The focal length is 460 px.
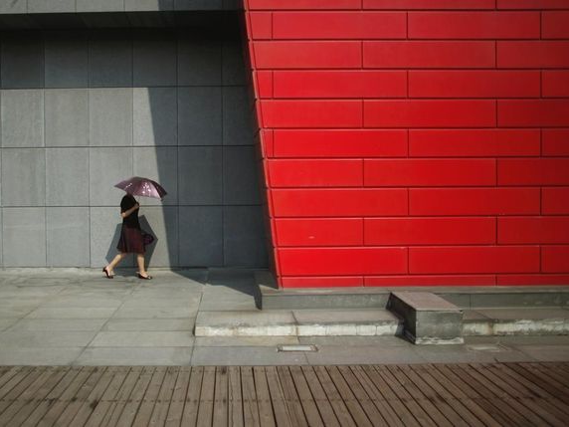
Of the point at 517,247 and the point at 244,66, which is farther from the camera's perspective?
the point at 244,66

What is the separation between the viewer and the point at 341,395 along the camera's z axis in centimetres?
448

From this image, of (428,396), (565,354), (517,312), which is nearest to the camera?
(428,396)

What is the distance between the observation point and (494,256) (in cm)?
756

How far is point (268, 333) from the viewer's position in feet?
20.8

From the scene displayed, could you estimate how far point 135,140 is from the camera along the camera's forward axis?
11.0m

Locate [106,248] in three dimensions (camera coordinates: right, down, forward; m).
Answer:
(-4.22, 0.83, 10.92)

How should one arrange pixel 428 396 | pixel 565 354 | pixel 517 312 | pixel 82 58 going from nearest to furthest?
pixel 428 396, pixel 565 354, pixel 517 312, pixel 82 58

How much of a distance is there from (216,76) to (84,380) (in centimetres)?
806

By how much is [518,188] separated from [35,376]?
7.27 meters

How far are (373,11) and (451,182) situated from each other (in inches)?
118

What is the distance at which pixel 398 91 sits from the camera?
7.42 meters

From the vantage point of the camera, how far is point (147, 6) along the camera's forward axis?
985 cm

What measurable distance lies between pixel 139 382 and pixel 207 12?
799 cm

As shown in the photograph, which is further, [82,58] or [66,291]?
[82,58]

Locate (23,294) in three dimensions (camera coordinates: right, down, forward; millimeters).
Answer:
(-4867, 1501, 8527)

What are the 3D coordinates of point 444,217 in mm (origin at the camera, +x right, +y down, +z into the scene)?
(2558, 63, 7501)

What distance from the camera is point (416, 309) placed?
6086 mm

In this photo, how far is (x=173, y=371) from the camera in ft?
16.5

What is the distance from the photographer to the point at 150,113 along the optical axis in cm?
1098

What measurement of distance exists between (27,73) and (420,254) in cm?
977

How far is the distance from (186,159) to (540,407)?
8752 millimetres

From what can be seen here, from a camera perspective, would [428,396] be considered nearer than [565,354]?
Yes
